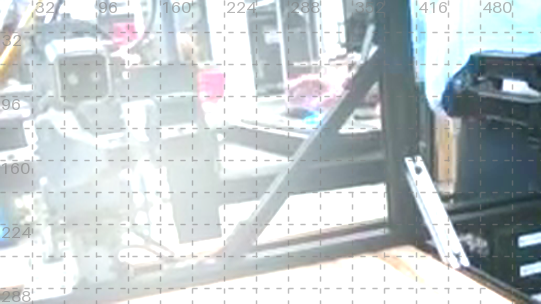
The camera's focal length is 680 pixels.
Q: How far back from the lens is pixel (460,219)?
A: 828 millimetres
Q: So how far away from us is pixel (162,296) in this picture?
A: 729 millimetres
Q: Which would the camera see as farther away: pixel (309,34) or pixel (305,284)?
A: Pixel (309,34)
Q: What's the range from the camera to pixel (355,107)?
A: 821 millimetres
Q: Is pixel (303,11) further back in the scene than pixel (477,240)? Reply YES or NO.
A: YES
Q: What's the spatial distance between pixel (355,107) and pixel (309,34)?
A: 3325 millimetres
